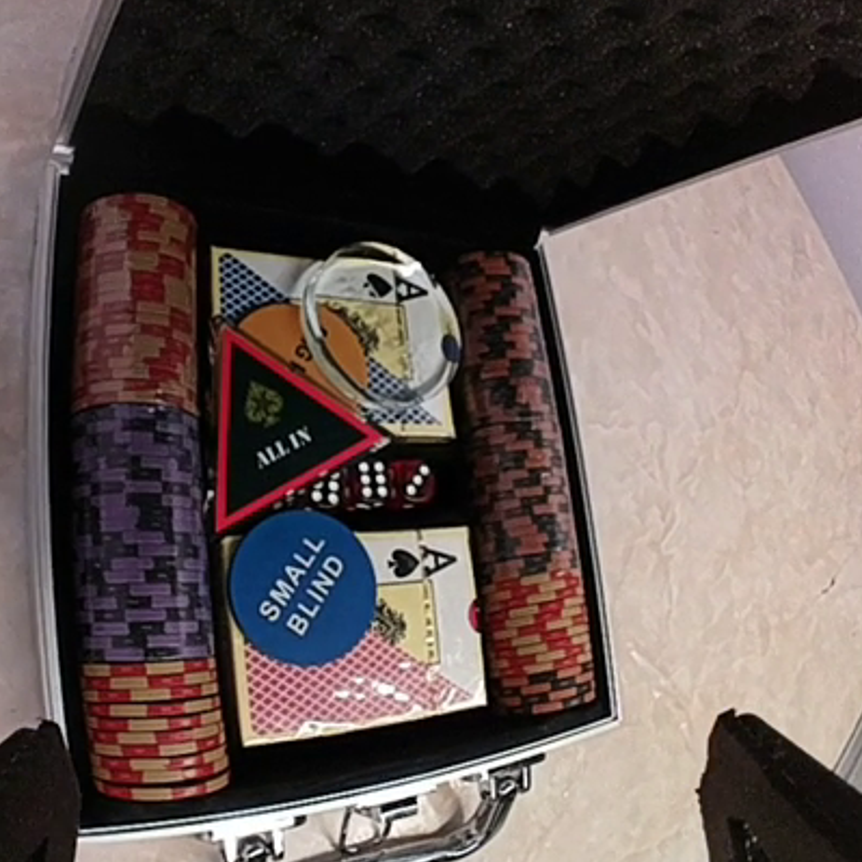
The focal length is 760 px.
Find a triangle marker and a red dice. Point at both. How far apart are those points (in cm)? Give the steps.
Triangle marker: pixel (277, 428), depth ~ 22.9 cm
Red dice: pixel (370, 489), depth ~ 25.9 cm
Gap in the image plane ~ 3.5 cm
Depth gap = 25.9 - 22.9 = 3.0 cm
Total distance = sqrt(gap in the image plane**2 + depth gap**2) = sqrt(3.5**2 + 3.0**2) = 4.6 cm
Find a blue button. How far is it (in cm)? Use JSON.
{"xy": [303, 586], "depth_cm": 22.7}
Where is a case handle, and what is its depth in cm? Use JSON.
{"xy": [370, 856], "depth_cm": 23.1}
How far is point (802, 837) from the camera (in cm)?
6.5
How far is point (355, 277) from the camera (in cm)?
27.0
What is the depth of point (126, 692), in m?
0.18
